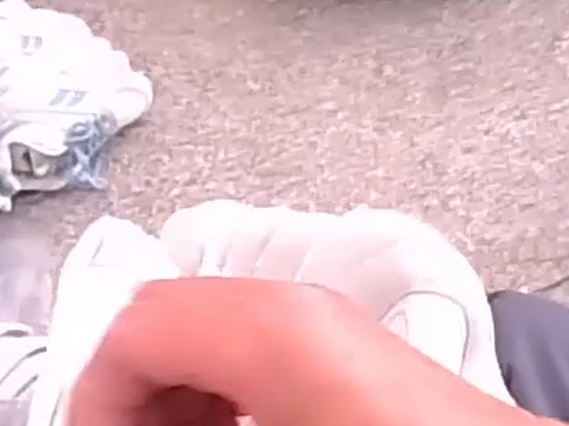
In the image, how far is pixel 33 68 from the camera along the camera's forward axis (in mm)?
1193

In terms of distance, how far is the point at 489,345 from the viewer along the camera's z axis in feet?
1.406

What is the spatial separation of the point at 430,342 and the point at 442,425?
0.209 m

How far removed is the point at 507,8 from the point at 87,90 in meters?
0.680

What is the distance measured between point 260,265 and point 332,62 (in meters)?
0.798

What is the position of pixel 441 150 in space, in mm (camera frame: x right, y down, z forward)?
(229, -91, 1187)

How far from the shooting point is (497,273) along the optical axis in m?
1.044

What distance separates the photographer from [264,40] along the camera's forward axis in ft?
4.495

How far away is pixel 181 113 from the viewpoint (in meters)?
1.285

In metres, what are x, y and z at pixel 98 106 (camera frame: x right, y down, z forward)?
(-0.246, -0.147, 1.189)

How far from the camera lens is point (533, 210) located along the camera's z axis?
1099 mm

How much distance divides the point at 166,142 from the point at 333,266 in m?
0.840

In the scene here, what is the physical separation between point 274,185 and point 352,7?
402mm

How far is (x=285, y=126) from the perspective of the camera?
1252 mm

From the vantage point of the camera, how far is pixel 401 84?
1272 mm

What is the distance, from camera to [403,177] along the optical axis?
1167 millimetres

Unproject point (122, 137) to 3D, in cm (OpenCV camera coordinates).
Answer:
(-23.1, -11.3, 127.5)
